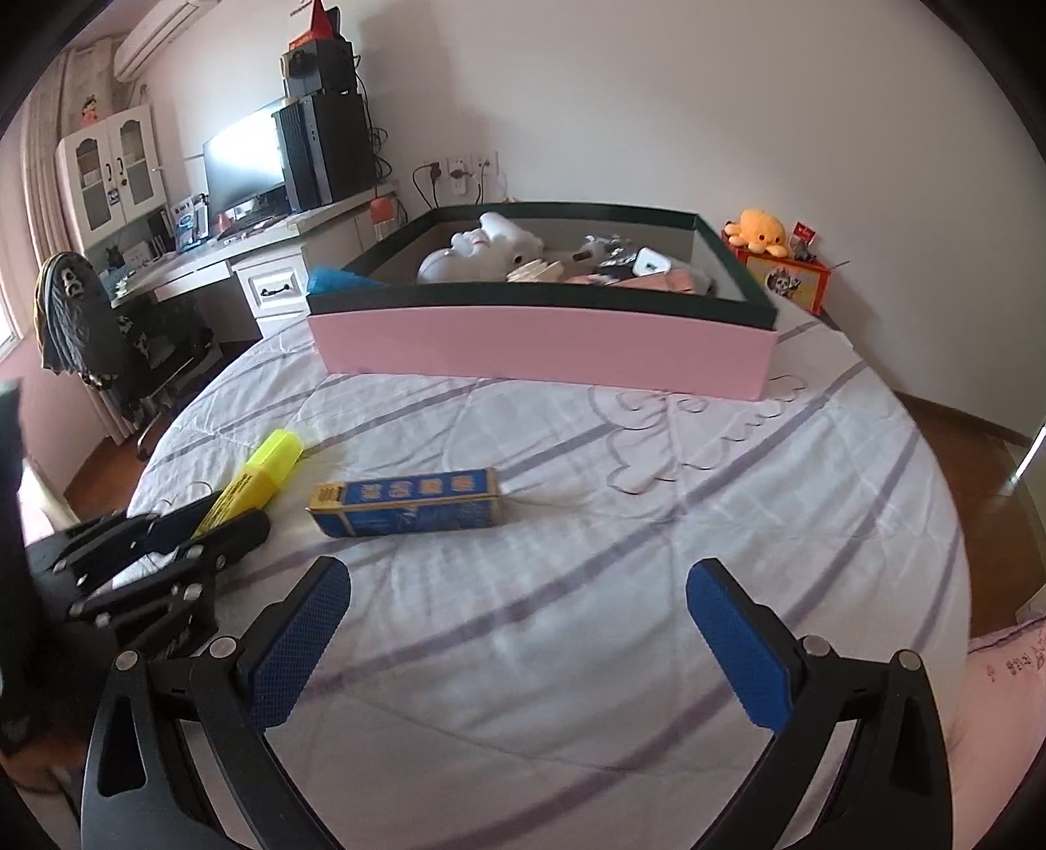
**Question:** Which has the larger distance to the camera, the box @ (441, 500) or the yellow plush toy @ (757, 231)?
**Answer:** yellow plush toy

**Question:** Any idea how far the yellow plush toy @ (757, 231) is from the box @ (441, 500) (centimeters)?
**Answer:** 116.2

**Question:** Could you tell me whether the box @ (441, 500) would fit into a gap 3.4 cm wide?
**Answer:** Yes

